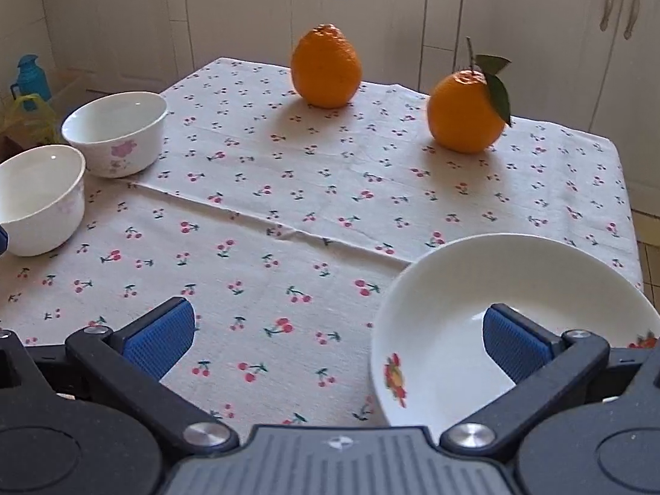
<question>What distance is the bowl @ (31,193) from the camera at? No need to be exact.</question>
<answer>34 centimeters</answer>
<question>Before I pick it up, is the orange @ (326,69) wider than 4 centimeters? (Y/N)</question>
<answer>Y</answer>
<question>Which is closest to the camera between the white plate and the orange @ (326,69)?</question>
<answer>the white plate</answer>
